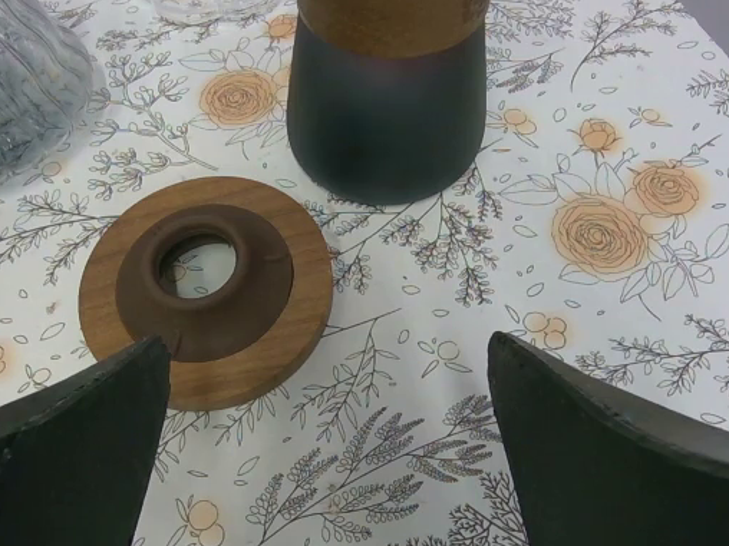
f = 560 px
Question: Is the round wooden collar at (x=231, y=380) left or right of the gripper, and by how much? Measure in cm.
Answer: 3 cm to the left

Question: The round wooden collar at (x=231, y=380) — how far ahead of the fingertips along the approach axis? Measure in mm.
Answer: around 21 mm

